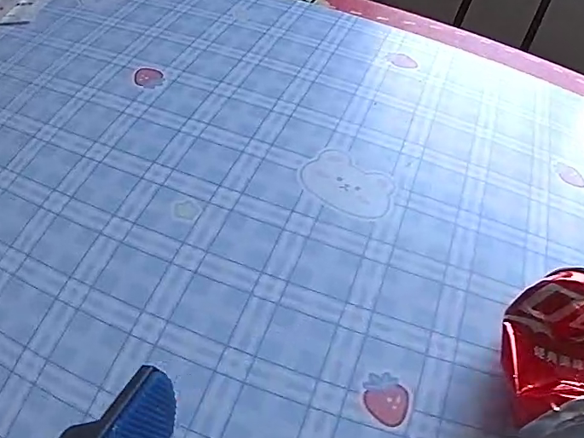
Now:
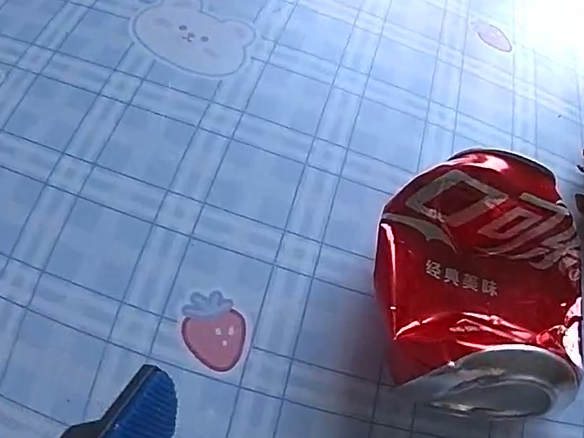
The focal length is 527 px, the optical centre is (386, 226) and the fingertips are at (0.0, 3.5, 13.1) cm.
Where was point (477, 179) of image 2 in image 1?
[567, 288]
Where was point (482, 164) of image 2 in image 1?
[569, 278]
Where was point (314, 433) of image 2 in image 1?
out of view
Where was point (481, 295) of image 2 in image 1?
[572, 369]
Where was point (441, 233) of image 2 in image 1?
[543, 328]
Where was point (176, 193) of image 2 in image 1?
[352, 304]
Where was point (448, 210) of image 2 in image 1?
[548, 311]
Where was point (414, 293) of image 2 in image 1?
[527, 369]
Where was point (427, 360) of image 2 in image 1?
[536, 411]
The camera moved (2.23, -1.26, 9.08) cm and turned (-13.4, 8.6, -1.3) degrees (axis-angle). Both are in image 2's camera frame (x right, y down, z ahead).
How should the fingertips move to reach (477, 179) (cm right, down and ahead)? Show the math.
Same point in image 1: (567, 288)
Lens distortion: too large to triangulate
Depth: about 19.9 cm
Right of the camera = (x - centre x) * depth / focal length = (477 - 386) * 19.9 / 527 = 3.4 cm
Down from the camera = (y - centre y) * depth / focal length = (179 - 226) * 19.9 / 527 = -1.8 cm
Offset = (right, down, depth) - fingertips = (3.4, -1.8, 19.9) - (0.0, 3.5, 13.1) = (3.4, -5.3, 6.8) cm
Between the fingers? no
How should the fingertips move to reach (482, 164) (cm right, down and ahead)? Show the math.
Same point in image 1: (569, 278)
Lens distortion: small
Corrected for the turn = (569, 278) rotated by (13.4, -8.6, 1.3) degrees = (485, 157)
Parallax in y = 157 - 164 = -7 px, too small to triangulate
Depth: about 20.1 cm
Right of the camera = (x - centre x) * depth / focal length = (482 - 386) * 20.1 / 527 = 3.7 cm
Down from the camera = (y - centre y) * depth / focal length = (164 - 226) * 20.1 / 527 = -2.4 cm
Offset = (right, down, depth) - fingertips = (3.7, -2.4, 20.1) - (0.0, 3.5, 13.1) = (3.7, -5.9, 7.0) cm
Between the fingers? no
